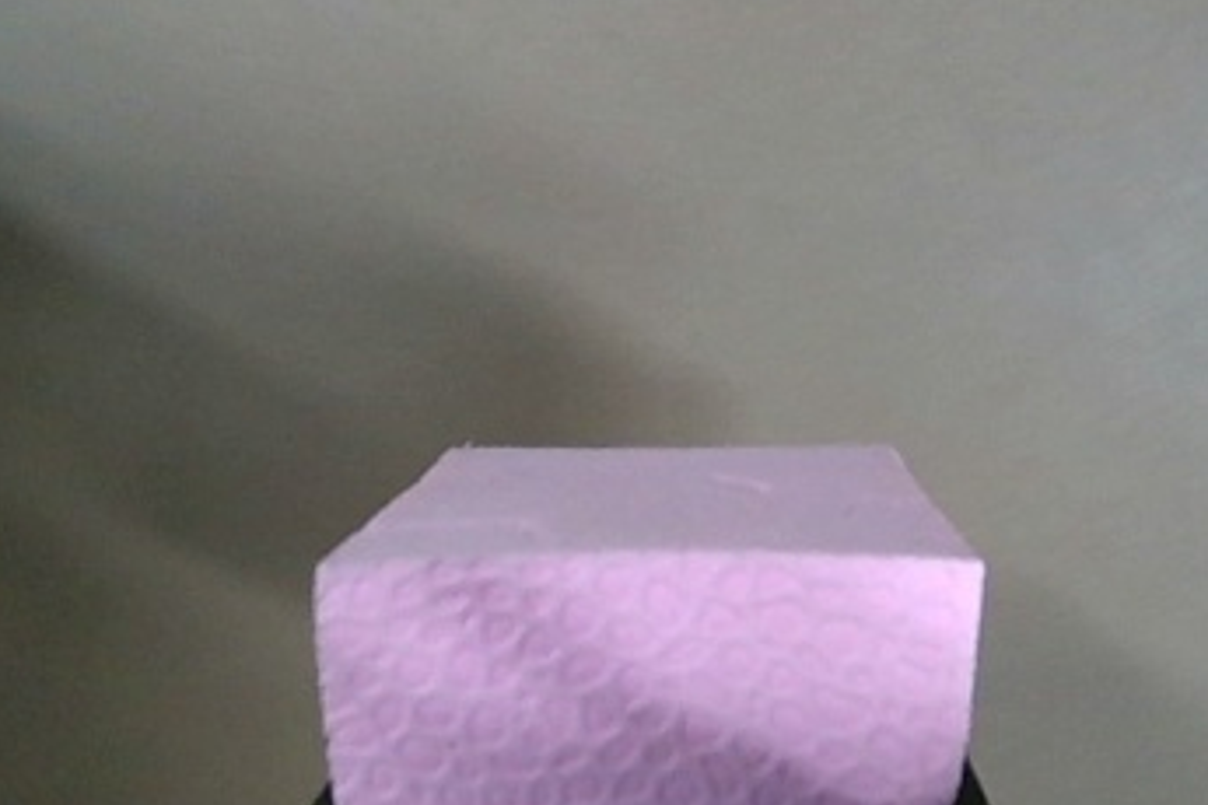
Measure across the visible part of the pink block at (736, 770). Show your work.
Real span ≈ 5.7 cm
Opposite edges: (334, 770), (957, 770)
Span in pixels = 957 − 334 = 623 px
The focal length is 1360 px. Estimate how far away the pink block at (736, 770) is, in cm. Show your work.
Depth = focal length × real span ÷ span in pixels = 1360 × 5.7 ÷ 623 = 12.4 cm
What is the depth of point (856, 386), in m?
0.27
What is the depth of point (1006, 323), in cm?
27.0
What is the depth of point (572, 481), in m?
0.16
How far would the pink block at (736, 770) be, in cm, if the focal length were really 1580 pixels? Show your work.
Depth = focal length × real span ÷ span in pixels = 1580 × 5.7 ÷ 623 = 14.5 cm
